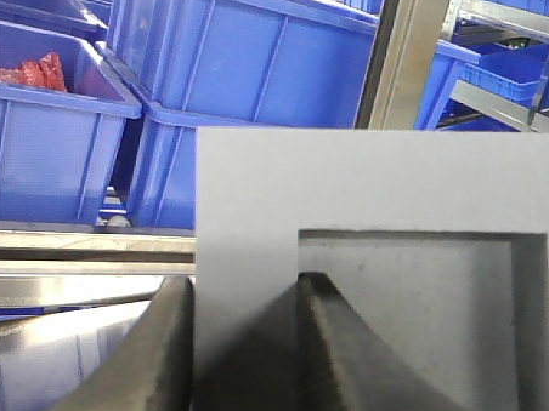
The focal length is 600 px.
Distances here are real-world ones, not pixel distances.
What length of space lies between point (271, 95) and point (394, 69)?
0.158m

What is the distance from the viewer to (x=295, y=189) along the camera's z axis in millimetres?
113

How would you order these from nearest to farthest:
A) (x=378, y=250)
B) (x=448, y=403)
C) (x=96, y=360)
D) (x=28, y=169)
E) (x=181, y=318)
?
(x=448, y=403)
(x=181, y=318)
(x=378, y=250)
(x=96, y=360)
(x=28, y=169)

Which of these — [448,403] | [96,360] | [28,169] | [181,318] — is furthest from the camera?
[28,169]

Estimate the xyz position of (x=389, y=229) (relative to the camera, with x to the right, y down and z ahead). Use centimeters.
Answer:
(2.2, 0.5, 11.8)

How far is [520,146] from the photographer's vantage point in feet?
0.423

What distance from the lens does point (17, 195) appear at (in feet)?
2.252

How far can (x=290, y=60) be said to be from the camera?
75.8 centimetres

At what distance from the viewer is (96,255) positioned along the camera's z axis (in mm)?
697

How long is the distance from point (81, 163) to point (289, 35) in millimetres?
299

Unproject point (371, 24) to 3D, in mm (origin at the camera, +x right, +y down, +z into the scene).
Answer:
(125, -235, 773)

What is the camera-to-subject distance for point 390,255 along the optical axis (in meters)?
0.122

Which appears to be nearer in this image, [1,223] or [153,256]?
[1,223]

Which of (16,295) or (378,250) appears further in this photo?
(16,295)

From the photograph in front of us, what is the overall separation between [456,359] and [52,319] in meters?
0.585

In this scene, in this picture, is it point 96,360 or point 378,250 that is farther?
point 96,360

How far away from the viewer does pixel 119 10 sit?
0.898 meters

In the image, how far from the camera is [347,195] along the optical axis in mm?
118

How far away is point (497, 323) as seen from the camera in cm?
12.7

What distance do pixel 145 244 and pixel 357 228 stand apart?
63.5 cm

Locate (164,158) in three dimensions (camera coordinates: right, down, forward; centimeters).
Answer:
(-13.8, -5.9, 74.4)

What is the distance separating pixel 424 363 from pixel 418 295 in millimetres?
14

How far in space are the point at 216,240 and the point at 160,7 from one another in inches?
27.04
